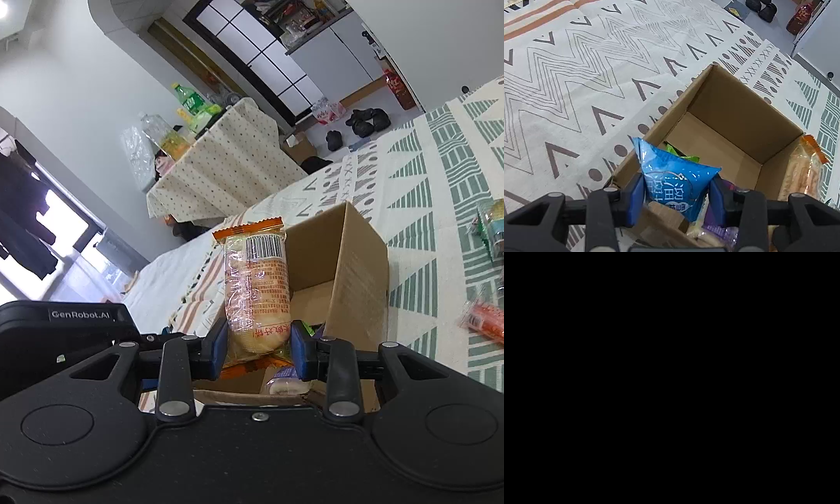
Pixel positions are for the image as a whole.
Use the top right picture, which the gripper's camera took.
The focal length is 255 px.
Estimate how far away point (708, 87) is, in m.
0.329
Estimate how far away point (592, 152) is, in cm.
29.0
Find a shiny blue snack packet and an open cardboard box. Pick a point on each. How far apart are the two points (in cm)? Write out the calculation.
Shiny blue snack packet: at (677, 185), depth: about 13.2 cm
Open cardboard box: at (733, 130), depth: about 35.0 cm
Difference across the image: about 8.1 cm
Depth difference = 35.0 - 13.2 = 21.8 cm
Distance = sqrt(difference across the image^2 + depth difference^2) = sqrt(8.1^2 + 21.8^2) = 23.3 cm
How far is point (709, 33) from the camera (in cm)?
54.3
